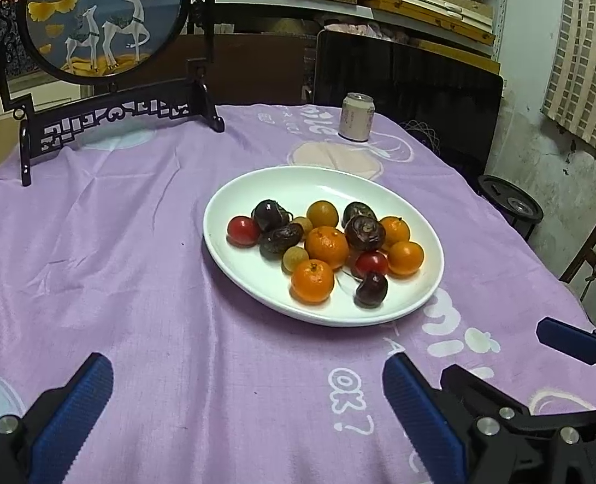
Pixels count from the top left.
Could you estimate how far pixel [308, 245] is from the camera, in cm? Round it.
~32cm
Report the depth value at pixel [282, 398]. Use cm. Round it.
~23cm
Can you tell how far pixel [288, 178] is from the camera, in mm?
~435mm
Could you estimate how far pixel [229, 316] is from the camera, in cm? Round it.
~28cm
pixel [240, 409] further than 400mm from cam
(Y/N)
N
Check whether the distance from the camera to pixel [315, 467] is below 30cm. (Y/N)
Y
